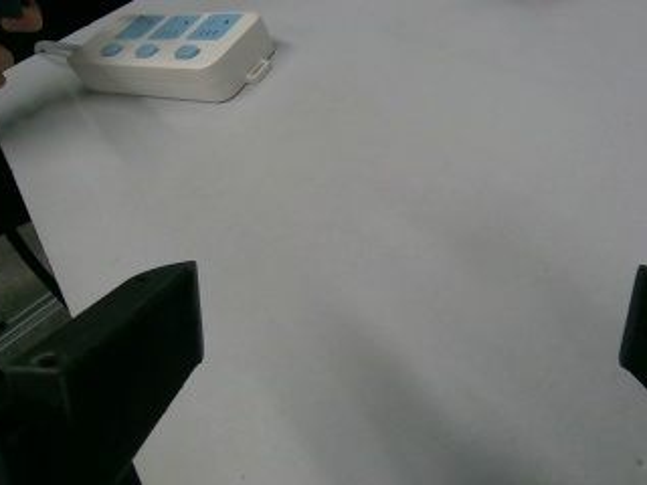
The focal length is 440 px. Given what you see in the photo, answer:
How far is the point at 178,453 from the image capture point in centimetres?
17.0

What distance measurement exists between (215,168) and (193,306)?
0.610ft

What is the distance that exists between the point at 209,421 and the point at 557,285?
14.1 centimetres

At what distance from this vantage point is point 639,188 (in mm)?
162

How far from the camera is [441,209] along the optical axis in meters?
0.19

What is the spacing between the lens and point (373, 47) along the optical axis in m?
0.28

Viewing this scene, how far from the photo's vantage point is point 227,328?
196 millimetres

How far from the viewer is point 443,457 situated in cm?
13.6

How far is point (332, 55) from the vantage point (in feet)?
0.97

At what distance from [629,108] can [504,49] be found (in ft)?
0.26

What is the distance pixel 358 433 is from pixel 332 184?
0.396 feet

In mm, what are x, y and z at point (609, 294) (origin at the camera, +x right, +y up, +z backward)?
(100, -18, -145)

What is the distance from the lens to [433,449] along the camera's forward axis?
0.14 m

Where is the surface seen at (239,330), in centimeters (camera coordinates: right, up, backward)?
(-3.5, -3.8, -19.3)

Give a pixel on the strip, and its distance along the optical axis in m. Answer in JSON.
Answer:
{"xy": [174, 47], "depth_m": 0.315}

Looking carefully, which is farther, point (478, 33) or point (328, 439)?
point (478, 33)

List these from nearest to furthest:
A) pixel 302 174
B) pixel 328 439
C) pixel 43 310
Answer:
1. pixel 328 439
2. pixel 302 174
3. pixel 43 310

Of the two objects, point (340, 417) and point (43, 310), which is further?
point (43, 310)
